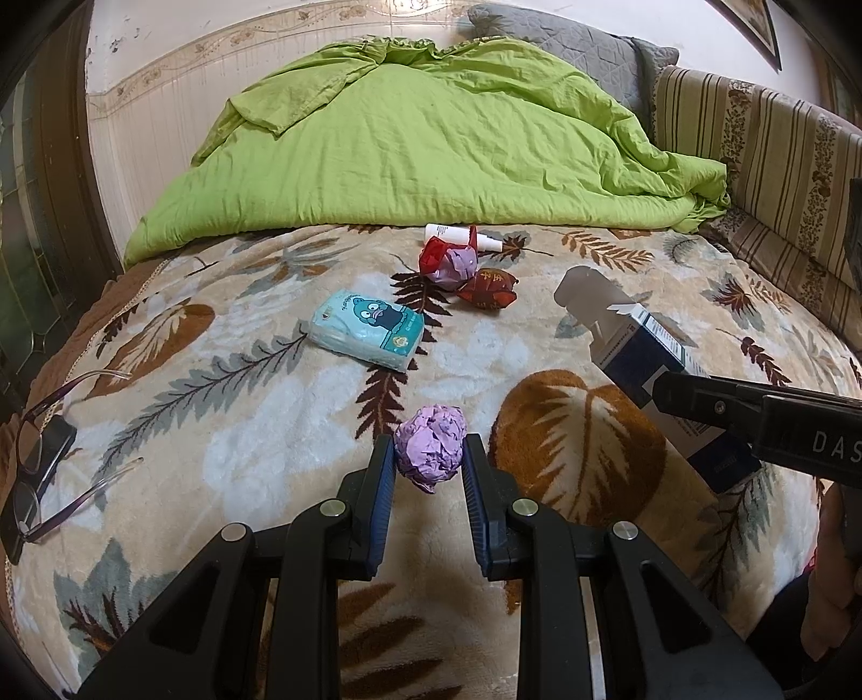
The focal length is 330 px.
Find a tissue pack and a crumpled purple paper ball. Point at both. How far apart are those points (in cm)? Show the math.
Tissue pack: pixel (367, 329), depth ≈ 22.2 cm
Crumpled purple paper ball: pixel (431, 454), depth ≈ 10.2 cm
Gap in the image plane ≈ 6.6 cm
Depth gap = 22.2 - 10.2 = 12.0 cm
Distance = sqrt(gap in the image plane^2 + depth gap^2) = sqrt(6.6^2 + 12.0^2) = 13.7 cm
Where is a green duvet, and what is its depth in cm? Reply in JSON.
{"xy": [431, 146], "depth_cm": 47.2}
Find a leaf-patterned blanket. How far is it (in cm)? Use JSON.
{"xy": [227, 410], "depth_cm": 19.4}
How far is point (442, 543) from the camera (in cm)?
13.2
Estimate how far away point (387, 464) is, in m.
0.102
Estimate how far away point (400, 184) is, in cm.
44.7
